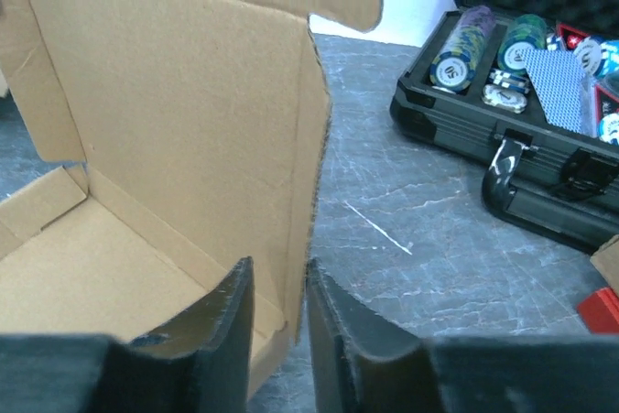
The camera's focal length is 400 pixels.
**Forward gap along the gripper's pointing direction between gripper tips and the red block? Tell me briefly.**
3.0 centimeters.

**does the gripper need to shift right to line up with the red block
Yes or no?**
yes

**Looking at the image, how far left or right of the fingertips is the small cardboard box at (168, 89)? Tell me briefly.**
4.6 centimeters to the left.

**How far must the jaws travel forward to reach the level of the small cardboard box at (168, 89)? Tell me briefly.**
Approx. 6.4 centimeters.

